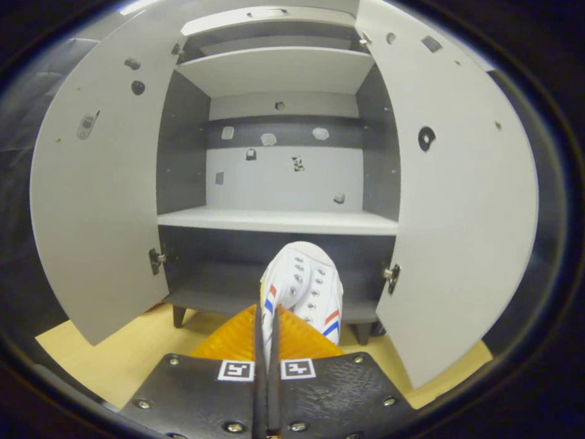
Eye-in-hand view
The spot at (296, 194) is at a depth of 64.1 centimeters.
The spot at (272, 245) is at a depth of 64.5 centimeters.
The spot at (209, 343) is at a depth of 8.2 centimeters.
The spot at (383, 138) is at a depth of 41.3 centimeters.
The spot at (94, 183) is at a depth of 17.6 centimeters.
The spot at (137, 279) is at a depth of 28.0 centimeters.
